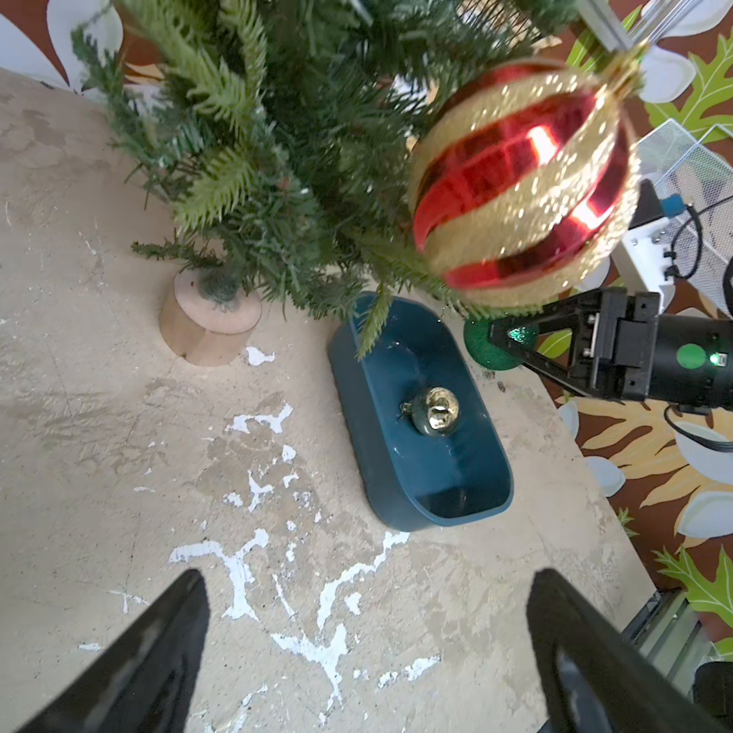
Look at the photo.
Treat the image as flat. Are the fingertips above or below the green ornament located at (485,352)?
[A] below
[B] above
A
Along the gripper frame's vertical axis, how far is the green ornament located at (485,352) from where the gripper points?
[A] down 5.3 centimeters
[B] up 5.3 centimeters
A
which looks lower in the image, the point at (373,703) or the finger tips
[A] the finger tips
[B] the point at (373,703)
B
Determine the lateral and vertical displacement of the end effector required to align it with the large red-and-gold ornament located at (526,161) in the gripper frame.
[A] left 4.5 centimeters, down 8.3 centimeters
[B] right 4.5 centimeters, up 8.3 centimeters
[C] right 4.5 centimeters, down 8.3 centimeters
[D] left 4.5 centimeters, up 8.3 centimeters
B
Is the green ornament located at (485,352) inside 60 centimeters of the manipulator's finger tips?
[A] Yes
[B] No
A
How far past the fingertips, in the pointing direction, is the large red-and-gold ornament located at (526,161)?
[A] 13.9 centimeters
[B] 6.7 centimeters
B
